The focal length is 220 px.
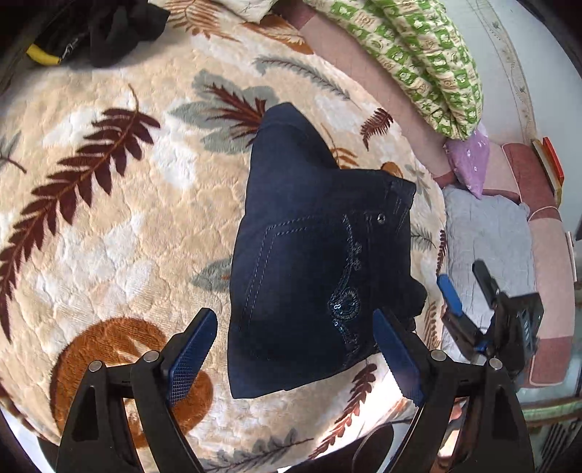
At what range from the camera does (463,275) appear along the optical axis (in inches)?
18.25

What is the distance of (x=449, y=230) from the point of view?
0.53 metres

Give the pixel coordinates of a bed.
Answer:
[109, 226]

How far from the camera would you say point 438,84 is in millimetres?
289

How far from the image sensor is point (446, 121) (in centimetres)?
36.3

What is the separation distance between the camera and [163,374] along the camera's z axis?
61mm
